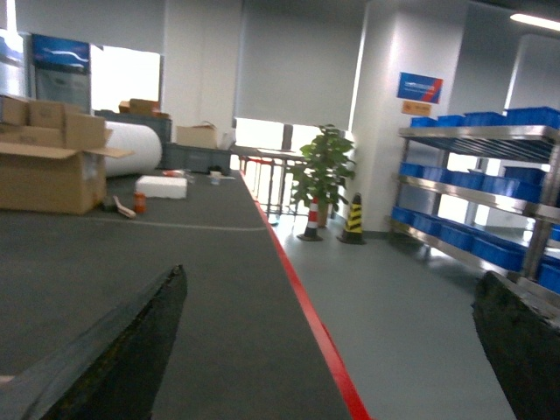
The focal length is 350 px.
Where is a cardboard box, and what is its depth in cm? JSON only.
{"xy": [14, 108], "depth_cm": 126.8}
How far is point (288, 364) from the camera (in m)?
0.61
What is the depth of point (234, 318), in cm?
74.8
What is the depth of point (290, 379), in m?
0.58
